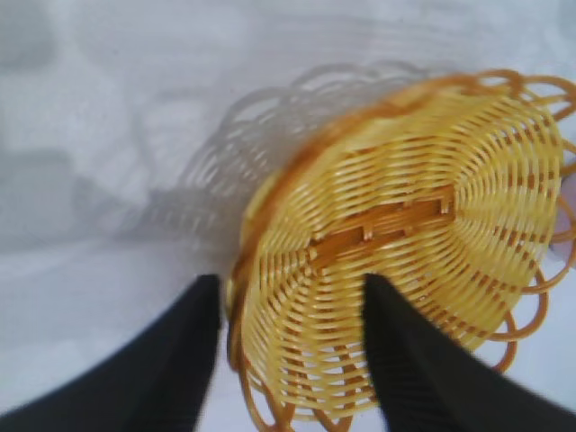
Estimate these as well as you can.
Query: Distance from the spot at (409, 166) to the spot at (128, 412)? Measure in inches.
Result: 5.7 in
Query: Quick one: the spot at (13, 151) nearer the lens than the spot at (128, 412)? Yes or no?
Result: no
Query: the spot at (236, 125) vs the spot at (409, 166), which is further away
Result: The spot at (409, 166), I'd say.
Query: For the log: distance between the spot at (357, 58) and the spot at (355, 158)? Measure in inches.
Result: Close to 1.6 in.
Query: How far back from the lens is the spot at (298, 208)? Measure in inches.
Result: The depth is 6.6 in.
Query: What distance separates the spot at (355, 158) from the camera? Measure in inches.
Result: About 6.9 in from the camera.
